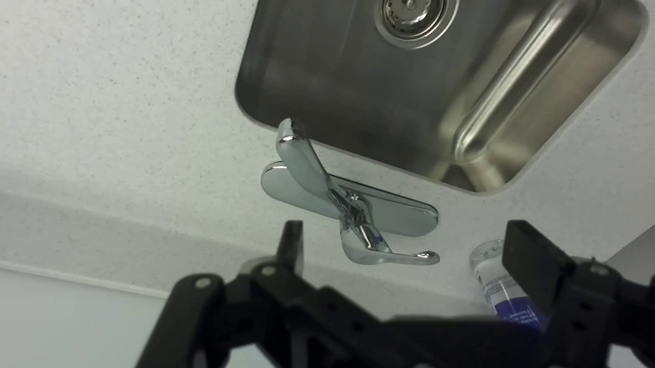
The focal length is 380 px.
Where along the depth axis is pixel (x=456, y=165), counting from the camera?
59.6 cm

Which would the camera see as farther away: pixel (x=127, y=67) or pixel (x=66, y=234)?
pixel (x=66, y=234)

Which has the larger distance to the camera, pixel (x=619, y=46) or pixel (x=520, y=165)?
pixel (x=520, y=165)

The faucet handle located at (x=410, y=259) and pixel (x=448, y=51): which one is nearer to the camera?
the faucet handle located at (x=410, y=259)

Report the point-to-point distance between the faucet handle located at (x=410, y=259) and pixel (x=619, y=46).
33.8 cm

depth of pixel (x=111, y=146)
44.5 cm

need distance pixel (x=66, y=234) to pixel (x=520, y=165)
59.4 cm

